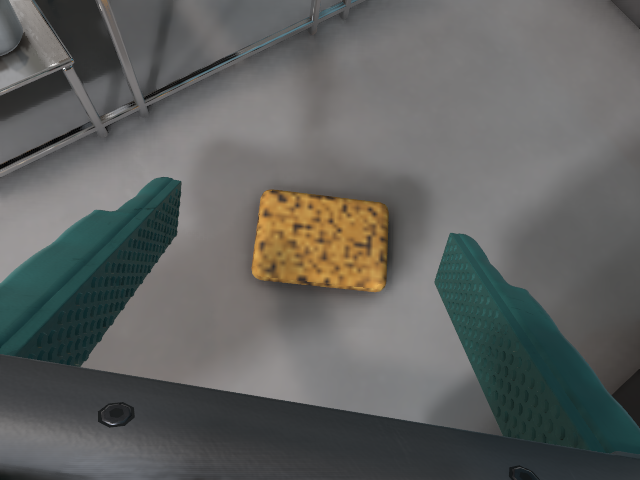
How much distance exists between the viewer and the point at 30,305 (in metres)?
0.104

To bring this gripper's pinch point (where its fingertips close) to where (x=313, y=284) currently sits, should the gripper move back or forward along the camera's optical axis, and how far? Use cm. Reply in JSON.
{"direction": "forward", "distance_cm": 9.8}

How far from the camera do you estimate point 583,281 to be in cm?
33.9

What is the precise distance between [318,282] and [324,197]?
0.056 metres

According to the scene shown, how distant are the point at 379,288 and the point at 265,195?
0.092 m

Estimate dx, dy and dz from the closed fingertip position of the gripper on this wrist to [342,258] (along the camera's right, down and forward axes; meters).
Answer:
(0.017, 0.014, 0.100)

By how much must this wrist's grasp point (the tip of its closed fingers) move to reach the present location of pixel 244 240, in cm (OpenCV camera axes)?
(-4.5, 0.3, 11.2)

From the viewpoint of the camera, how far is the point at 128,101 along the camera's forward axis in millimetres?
344

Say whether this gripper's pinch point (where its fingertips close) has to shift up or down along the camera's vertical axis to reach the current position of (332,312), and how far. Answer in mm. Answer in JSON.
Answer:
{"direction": "down", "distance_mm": 48}

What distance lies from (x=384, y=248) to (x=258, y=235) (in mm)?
79

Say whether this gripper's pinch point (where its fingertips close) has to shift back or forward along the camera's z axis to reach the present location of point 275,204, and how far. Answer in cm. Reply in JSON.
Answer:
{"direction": "forward", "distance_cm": 10.6}

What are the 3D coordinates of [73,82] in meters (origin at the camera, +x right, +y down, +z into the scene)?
(-0.136, -0.087, 0.277)

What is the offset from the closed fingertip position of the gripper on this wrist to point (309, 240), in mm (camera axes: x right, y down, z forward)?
(-4, 3, 101)

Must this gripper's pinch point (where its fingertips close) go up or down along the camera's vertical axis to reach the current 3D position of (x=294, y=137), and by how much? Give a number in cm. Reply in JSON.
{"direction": "up", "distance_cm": 6.9}

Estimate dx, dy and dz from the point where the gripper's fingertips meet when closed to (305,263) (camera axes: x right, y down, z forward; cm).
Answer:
(-0.6, 1.7, 9.6)

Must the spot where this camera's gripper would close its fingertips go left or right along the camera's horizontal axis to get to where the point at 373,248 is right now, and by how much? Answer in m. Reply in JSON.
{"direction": "right", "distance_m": 0.036}

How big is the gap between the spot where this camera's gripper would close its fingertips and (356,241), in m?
0.108

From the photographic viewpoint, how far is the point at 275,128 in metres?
0.350

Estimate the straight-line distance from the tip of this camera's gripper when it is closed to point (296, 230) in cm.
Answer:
10.3

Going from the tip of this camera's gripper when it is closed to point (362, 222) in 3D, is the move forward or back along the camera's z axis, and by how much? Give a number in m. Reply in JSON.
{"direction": "forward", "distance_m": 0.109}
